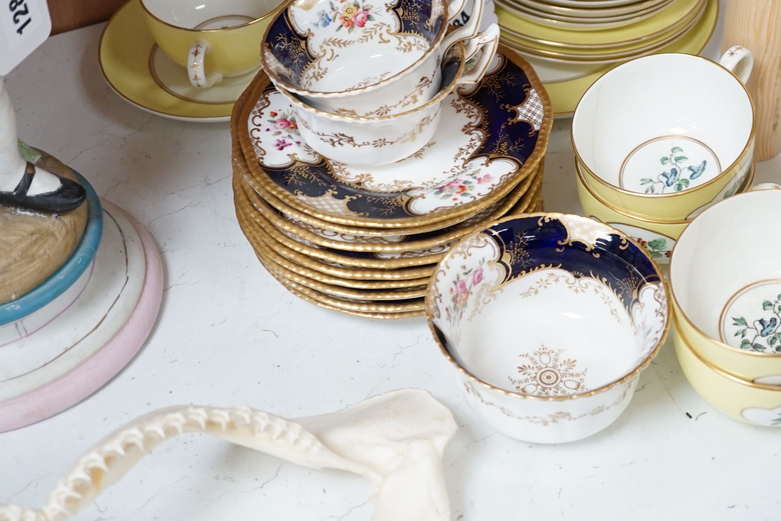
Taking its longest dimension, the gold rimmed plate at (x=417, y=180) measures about 13 centimeters.
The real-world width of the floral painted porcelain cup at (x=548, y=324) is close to 10 centimeters.
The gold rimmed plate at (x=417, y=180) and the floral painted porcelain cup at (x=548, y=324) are 9 centimeters apart.
